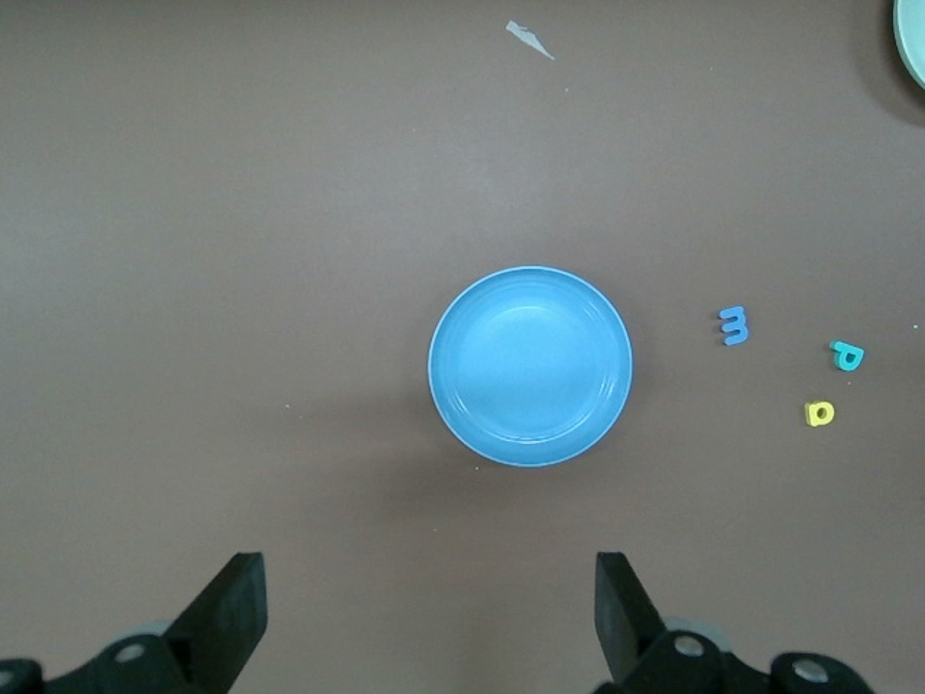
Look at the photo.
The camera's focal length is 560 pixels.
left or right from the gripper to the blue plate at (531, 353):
right
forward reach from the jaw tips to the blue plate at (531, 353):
0.40 meters
